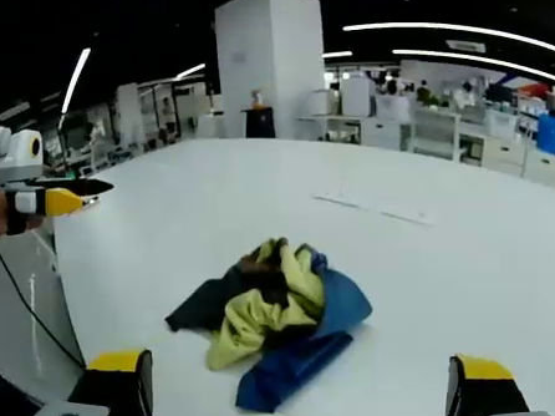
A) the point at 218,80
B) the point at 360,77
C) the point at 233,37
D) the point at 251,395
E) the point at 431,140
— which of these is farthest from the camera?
the point at 218,80

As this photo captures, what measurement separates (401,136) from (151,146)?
506.1cm

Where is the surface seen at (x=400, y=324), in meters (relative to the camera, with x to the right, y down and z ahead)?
(0.140, 0.132, 0.258)

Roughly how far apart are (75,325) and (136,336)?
0.137 meters

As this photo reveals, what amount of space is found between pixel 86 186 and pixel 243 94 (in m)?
3.114

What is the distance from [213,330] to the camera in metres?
0.284

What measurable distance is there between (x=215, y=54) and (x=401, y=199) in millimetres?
3730

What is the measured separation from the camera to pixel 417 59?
5.286 meters

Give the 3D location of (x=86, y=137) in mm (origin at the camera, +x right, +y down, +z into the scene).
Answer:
(-3964, -1561, 4300)

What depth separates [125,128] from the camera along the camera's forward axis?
4.842 meters

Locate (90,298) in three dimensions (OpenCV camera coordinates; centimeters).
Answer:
(-32.6, 14.4, 35.1)

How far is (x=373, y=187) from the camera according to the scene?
0.659 m

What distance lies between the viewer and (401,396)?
0.176 meters

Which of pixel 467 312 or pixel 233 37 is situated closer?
pixel 467 312

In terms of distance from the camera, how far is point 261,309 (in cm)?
25.7

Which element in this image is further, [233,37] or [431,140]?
[233,37]

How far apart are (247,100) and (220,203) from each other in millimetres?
2759

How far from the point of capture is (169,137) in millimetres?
5535

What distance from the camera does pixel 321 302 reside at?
0.244 meters

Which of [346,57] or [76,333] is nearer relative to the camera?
[76,333]

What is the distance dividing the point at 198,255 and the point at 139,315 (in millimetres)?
155

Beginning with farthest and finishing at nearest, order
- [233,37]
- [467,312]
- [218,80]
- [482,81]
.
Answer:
[482,81], [218,80], [233,37], [467,312]

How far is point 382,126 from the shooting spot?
7.255 feet
